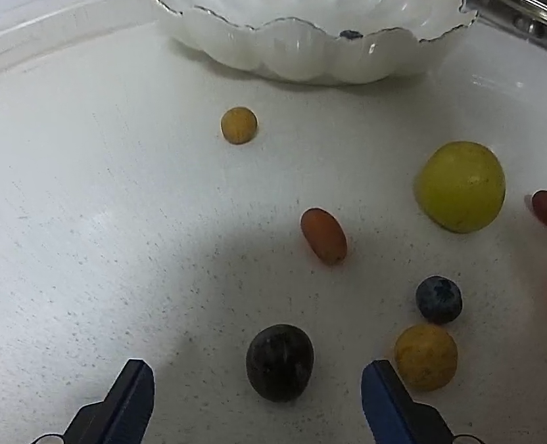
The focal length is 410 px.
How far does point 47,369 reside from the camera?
0.488ft

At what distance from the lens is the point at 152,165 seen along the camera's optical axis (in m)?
0.233

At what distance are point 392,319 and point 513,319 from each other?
6.7cm

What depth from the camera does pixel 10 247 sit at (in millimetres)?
191

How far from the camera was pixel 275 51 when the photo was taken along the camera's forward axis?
240mm

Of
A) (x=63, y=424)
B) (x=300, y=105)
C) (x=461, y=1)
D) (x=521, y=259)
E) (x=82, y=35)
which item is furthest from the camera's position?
(x=82, y=35)

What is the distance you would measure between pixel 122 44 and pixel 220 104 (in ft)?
0.542

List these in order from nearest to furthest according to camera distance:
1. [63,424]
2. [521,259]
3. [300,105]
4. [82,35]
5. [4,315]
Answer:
[63,424] → [4,315] → [521,259] → [300,105] → [82,35]

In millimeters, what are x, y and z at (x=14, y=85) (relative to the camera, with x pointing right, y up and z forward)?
(-246, 139, 315)

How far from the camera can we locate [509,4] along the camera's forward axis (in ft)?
1.322

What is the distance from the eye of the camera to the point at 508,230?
0.209 meters

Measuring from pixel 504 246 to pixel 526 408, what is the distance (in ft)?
0.304

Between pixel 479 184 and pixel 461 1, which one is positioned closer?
pixel 479 184

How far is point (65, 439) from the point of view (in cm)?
6.9

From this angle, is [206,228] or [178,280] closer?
[178,280]

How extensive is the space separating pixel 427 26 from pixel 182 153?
260mm

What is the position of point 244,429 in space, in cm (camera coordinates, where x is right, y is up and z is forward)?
(-1.1, -7.9, 13.9)

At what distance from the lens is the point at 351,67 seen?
251 millimetres

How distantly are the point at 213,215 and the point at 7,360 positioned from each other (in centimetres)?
12.7

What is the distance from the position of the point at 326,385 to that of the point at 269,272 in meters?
0.059

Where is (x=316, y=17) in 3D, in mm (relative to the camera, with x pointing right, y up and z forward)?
(46, 213, 379)

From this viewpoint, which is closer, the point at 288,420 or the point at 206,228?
the point at 288,420

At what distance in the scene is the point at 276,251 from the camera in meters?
0.194
